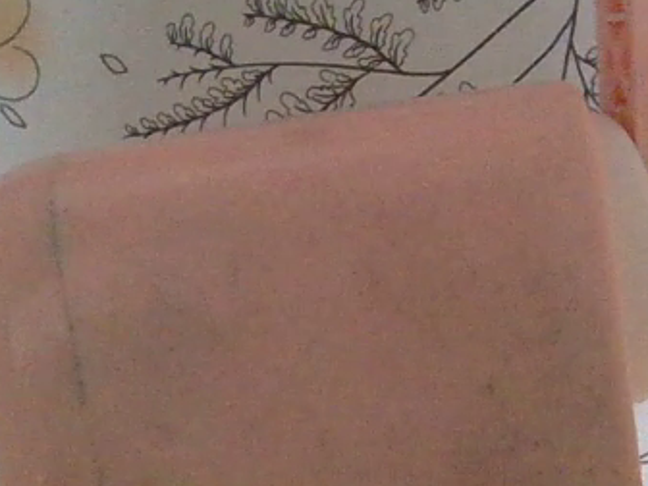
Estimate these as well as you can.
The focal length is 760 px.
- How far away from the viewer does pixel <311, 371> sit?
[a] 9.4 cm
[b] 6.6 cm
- b
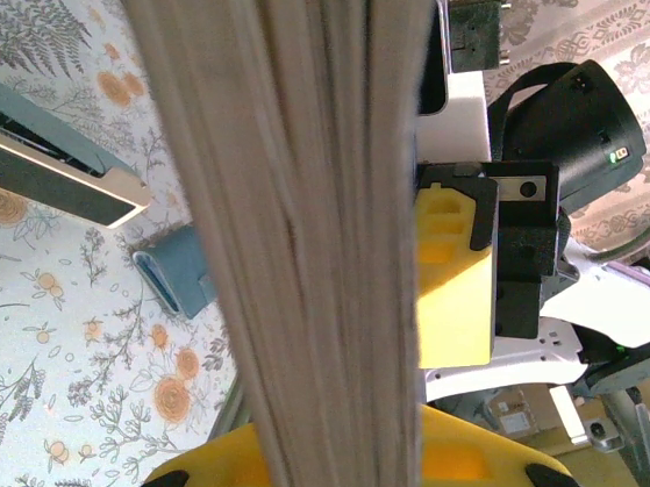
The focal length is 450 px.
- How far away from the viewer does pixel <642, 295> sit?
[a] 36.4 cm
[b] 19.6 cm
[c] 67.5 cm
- a
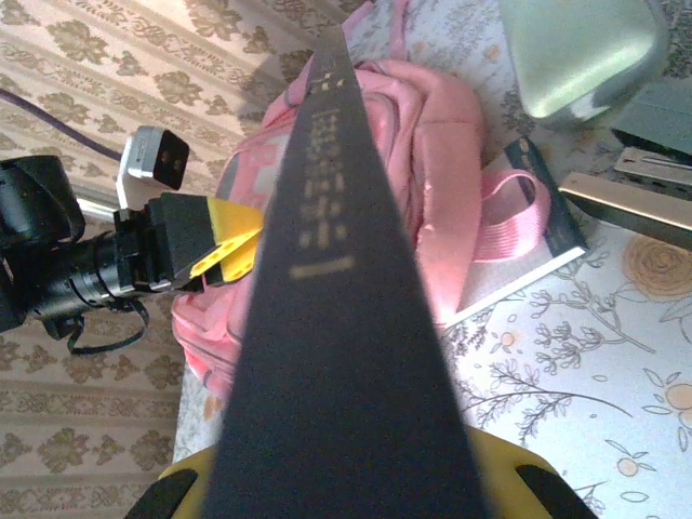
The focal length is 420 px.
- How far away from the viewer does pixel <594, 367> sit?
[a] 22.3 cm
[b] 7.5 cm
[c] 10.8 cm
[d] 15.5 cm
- a
